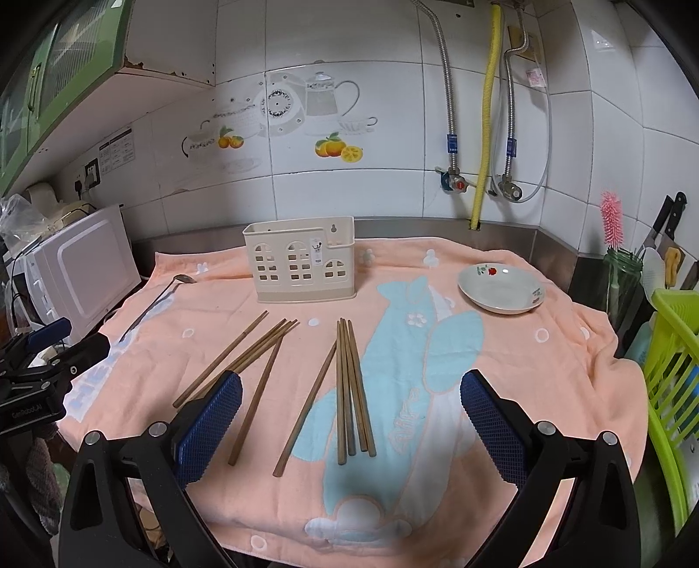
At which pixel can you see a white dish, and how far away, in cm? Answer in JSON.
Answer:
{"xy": [501, 289], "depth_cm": 49.9}

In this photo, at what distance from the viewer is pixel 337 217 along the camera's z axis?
0.485m

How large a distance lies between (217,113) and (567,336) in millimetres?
824

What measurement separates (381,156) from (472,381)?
1.729 ft

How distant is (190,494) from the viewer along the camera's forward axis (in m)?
0.188

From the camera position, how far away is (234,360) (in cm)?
37.3

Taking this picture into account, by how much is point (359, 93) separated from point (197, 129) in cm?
38.0

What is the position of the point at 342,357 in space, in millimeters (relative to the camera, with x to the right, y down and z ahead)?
(-9, 84, 371)

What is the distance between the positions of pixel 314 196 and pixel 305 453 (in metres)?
0.499

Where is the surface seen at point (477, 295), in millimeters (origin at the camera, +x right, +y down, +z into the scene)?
(252, -4, 486)

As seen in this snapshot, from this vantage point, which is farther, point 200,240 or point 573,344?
point 200,240

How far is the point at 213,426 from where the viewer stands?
7.8 cm

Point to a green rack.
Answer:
(675, 393)

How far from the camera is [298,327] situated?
441 millimetres

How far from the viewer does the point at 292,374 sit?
0.350m

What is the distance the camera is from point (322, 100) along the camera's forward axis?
1.463 ft

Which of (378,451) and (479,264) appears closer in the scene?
(378,451)

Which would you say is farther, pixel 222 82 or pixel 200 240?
pixel 200 240

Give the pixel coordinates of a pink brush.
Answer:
(612, 222)

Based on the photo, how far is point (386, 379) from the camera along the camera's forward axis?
33.8 centimetres
